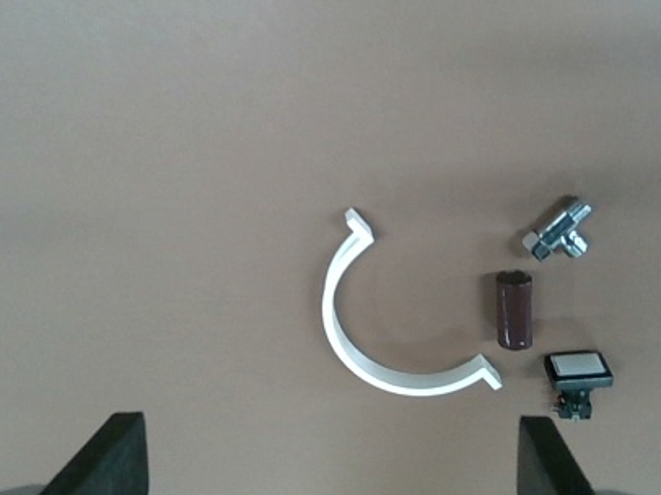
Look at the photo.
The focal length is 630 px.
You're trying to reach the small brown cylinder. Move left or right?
Hmm, right.

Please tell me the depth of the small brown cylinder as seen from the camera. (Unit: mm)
The small brown cylinder sits about 508 millimeters away.

